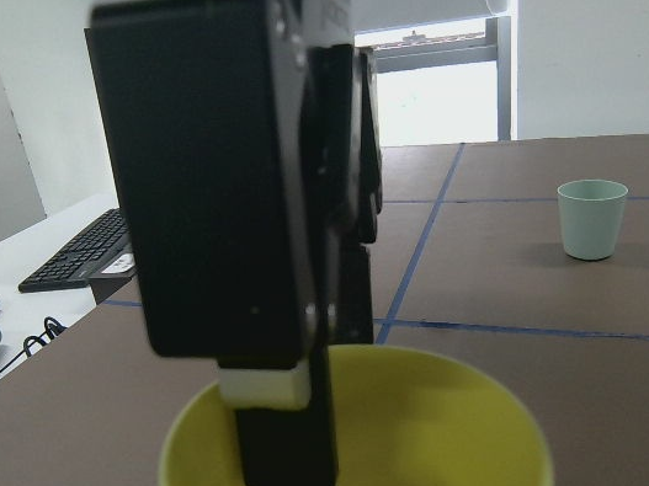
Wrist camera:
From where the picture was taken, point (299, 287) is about 4.7in away.
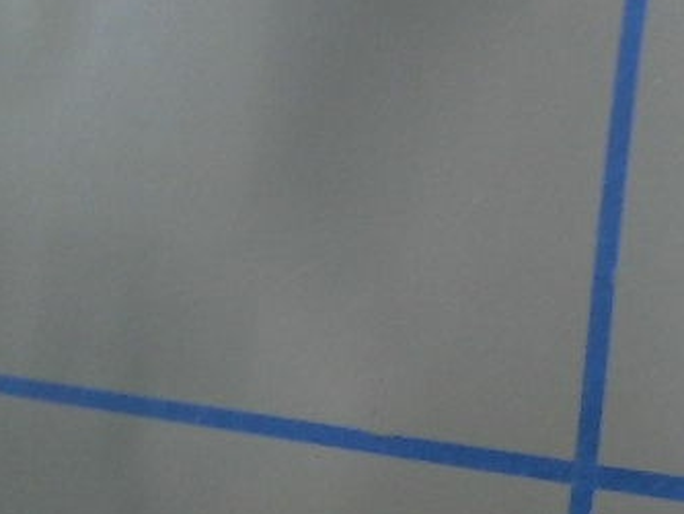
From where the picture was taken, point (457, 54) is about 17.7in away.
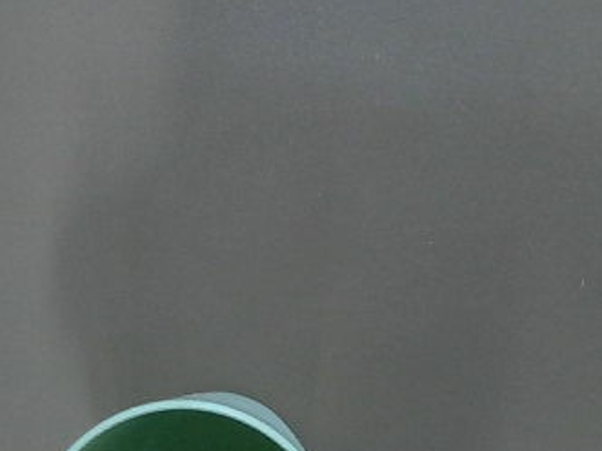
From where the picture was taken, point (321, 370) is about 11.1in away.
